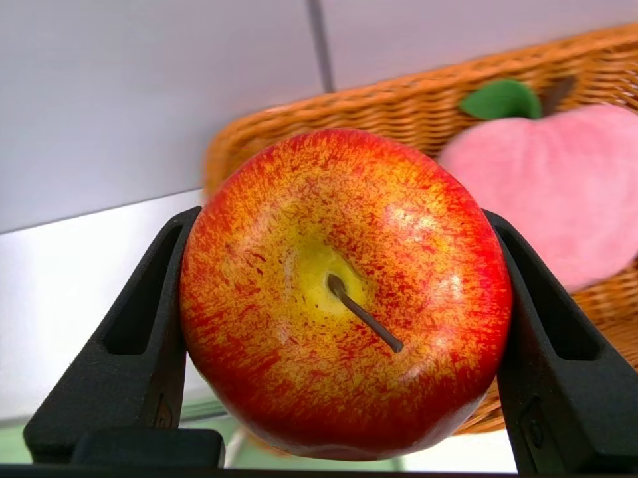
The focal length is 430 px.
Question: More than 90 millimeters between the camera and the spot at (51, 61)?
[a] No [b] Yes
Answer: b

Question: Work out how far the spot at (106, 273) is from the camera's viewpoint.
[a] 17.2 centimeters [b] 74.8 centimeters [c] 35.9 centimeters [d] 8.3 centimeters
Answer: c

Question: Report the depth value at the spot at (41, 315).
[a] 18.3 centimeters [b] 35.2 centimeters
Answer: b

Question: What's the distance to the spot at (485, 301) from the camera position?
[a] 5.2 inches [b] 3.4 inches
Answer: b

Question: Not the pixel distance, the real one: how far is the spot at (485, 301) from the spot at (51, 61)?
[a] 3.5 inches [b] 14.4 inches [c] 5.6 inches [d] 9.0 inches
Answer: d

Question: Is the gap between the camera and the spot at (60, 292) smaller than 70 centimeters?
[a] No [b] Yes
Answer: b

